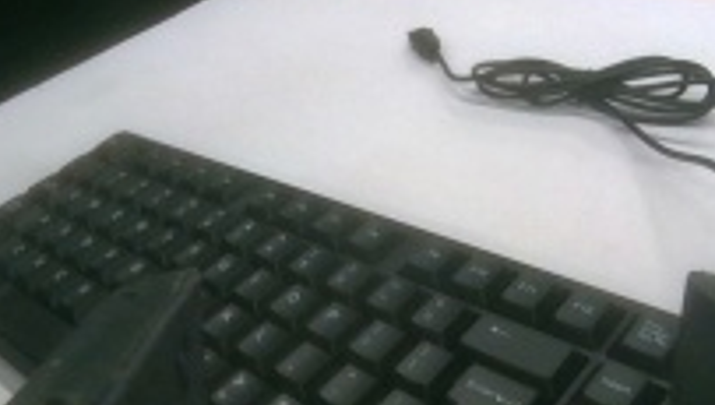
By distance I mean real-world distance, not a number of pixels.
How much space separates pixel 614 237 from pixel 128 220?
0.199 m

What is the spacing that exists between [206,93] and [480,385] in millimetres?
324

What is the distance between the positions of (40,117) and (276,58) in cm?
15.8

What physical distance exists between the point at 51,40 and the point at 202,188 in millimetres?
470

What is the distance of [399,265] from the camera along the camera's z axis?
266 mm

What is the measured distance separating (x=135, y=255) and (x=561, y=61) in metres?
0.249

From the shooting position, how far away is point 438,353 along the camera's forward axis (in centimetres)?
22.3

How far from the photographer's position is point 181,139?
433mm

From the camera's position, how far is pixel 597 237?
0.288 metres

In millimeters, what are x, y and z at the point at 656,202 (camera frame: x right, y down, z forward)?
(117, 0, 299)

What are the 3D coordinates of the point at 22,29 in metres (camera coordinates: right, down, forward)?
(-0.300, -0.153, 0.704)

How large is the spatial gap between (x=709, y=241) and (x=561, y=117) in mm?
113

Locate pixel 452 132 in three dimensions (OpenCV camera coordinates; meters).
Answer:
(0.047, -0.034, 0.379)

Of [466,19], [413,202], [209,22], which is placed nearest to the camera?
[413,202]

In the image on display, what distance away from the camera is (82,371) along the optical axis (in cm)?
7.5

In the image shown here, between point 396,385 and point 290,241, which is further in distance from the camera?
point 290,241

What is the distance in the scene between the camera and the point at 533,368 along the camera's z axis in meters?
0.211

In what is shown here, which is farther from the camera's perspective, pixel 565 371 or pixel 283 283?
pixel 283 283

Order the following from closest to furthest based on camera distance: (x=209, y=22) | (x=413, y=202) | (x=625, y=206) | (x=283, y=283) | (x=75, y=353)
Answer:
(x=75, y=353) < (x=283, y=283) < (x=625, y=206) < (x=413, y=202) < (x=209, y=22)

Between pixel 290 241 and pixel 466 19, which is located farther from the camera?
pixel 466 19

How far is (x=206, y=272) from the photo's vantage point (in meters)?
0.284

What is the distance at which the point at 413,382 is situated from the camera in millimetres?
217

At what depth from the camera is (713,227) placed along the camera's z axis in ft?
0.917
